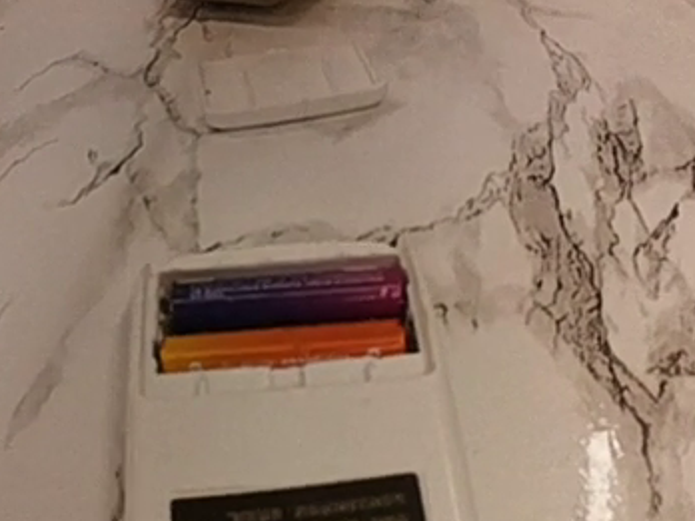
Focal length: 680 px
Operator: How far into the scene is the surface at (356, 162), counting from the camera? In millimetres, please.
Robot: The surface at (356, 162) sits about 166 millimetres away.
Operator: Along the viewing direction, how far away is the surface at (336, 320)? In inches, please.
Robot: It's 4.7 inches away.
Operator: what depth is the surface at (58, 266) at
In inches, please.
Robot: Close to 5.6 inches.
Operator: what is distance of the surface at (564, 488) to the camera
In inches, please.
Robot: Close to 4.5 inches.
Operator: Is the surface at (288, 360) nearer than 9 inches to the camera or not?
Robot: yep
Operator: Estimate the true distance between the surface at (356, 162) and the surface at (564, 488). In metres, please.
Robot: approx 0.091 metres
